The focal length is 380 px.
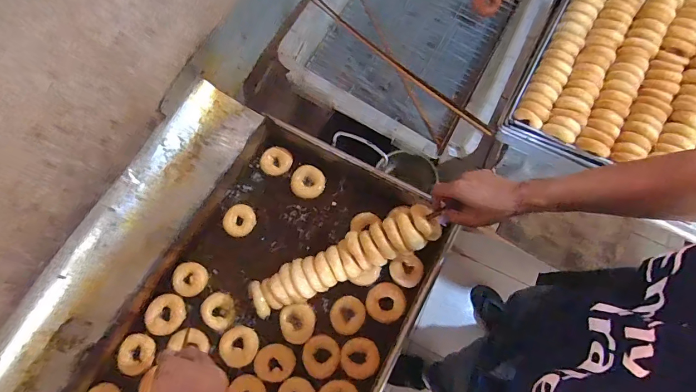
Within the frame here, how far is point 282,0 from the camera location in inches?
36.24

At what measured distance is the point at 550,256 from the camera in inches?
58.37

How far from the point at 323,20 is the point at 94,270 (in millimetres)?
710

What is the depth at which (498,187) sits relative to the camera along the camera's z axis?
1.893ft

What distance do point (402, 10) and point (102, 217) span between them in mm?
876

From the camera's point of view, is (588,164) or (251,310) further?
(588,164)

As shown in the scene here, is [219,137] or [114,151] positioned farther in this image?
[219,137]

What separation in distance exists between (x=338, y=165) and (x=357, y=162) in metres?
0.068

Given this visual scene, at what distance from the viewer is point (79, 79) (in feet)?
1.821

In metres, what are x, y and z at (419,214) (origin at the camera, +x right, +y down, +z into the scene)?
(0.126, 0.032, 0.677)

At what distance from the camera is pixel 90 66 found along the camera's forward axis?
0.563 meters

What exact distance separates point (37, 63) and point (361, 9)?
718 millimetres

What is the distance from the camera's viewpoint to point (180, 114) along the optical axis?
0.778 meters

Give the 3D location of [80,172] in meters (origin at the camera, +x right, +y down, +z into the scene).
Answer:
(-0.434, -0.038, 0.624)

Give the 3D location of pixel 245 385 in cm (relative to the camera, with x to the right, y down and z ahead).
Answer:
(-19.2, 35.5, 72.1)

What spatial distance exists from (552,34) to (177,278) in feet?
3.261

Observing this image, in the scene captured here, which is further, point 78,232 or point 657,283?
point 78,232

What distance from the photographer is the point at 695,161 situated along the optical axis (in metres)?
0.451

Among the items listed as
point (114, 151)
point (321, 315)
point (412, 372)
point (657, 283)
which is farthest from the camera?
point (412, 372)

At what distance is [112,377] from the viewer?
720 mm

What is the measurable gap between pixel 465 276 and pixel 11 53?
4.979 feet

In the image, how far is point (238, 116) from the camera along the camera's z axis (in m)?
0.817

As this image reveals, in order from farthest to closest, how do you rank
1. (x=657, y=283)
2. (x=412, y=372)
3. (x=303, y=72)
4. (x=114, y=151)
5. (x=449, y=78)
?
(x=412, y=372) > (x=449, y=78) > (x=303, y=72) > (x=114, y=151) > (x=657, y=283)
